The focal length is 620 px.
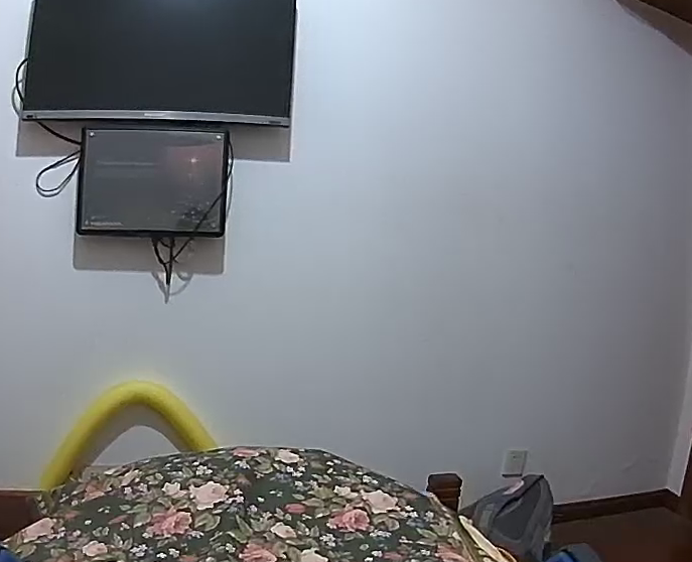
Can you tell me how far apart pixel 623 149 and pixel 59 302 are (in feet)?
6.426

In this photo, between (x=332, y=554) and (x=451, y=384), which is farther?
(x=451, y=384)

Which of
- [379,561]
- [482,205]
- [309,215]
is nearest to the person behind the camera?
[379,561]

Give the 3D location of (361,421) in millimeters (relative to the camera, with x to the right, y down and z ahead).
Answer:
(49, 426, 1860)

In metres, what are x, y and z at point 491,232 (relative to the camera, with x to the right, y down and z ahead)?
(0.464, -0.163, 1.951)

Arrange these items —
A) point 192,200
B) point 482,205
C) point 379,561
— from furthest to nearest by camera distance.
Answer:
point 482,205 > point 192,200 > point 379,561

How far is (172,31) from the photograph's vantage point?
1.557m

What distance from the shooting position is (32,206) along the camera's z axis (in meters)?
1.538

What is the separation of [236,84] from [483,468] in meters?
1.457

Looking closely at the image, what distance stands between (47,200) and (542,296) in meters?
1.570

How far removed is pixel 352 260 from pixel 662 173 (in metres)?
1.322

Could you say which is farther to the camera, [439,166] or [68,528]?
[439,166]

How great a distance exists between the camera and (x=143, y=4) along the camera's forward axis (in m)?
1.530

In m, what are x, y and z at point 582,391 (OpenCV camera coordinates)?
(0.870, 0.376, 2.124)

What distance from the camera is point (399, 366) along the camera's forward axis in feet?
6.183

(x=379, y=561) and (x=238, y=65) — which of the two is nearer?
(x=379, y=561)

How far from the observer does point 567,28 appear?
78.86 inches

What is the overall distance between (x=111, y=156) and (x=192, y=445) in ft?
2.744

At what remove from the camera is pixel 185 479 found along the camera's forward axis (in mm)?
856

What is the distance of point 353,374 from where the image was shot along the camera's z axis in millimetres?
1841

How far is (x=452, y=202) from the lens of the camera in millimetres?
1902

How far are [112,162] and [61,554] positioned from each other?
3.596 feet

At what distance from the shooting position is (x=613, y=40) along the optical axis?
81.59 inches
